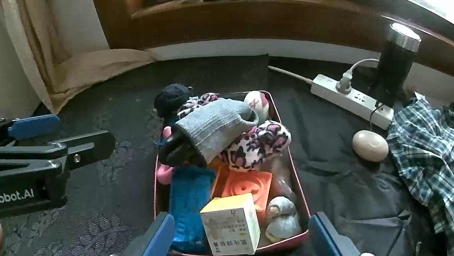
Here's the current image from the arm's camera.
Could a parallel gripper set to 0.11 m close around the grey sock at column 217, row 123?
A) No
B) Yes
Answer: B
What's the distance between the white power strip at column 356, row 102 and the red tray at column 161, row 191?
A) 0.259 m
B) 0.176 m
C) 0.120 m
D) 0.381 m
Answer: D
Which is more close to camera, the red tray at column 161, row 191 or the white power strip at column 356, row 102?
A) the white power strip
B) the red tray
Answer: B
